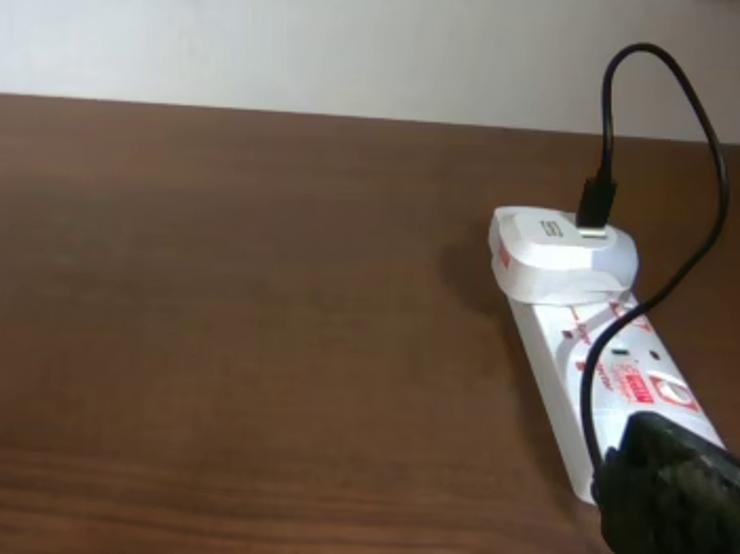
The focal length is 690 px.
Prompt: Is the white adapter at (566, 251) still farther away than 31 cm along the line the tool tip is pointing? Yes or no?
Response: no

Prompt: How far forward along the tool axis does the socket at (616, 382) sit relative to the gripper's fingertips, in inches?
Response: 6.9 in forward.

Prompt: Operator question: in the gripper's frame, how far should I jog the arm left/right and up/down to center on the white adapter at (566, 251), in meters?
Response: Go 0.138 m to the right and 0.103 m down.

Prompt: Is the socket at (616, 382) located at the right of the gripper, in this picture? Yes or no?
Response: yes

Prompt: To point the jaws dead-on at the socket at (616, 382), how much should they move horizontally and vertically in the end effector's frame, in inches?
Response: Aligning the claw with the socket at (616, 382) in the tool frame takes 5.8 in to the right and 5.4 in down.

